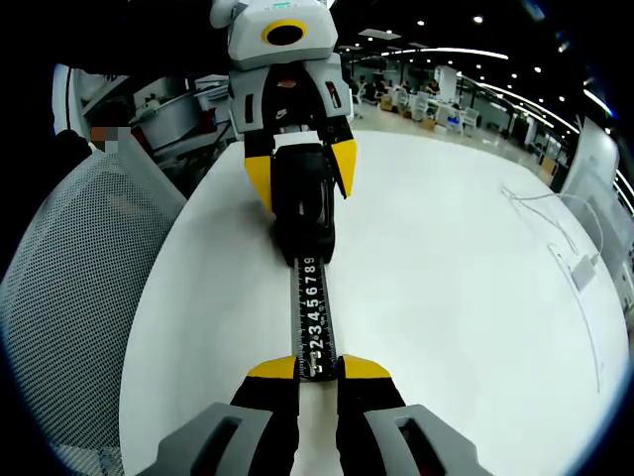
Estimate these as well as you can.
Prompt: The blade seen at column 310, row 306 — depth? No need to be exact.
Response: Roughly 14 centimeters

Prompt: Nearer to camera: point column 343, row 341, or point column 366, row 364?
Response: Point column 366, row 364

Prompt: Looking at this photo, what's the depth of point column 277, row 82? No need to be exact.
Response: Roughly 14 centimeters

